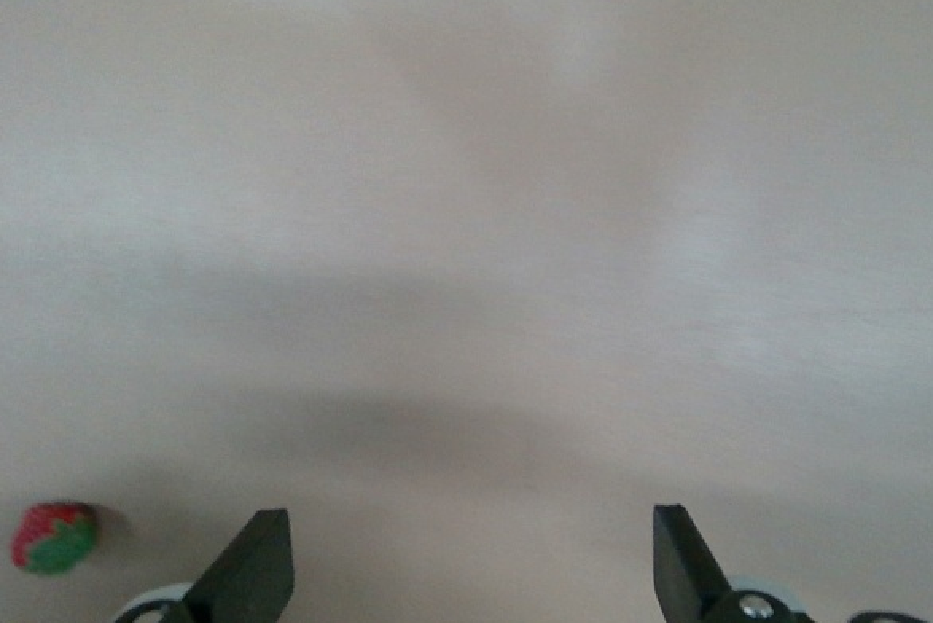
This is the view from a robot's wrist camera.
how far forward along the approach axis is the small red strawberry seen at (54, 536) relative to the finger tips Something like 12.2 centimeters.
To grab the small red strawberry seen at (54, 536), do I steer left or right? It's left for the small red strawberry seen at (54, 536).
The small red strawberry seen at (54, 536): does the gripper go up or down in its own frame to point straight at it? To aim directly at the small red strawberry seen at (54, 536), the end effector must shift, in its own frame, down.
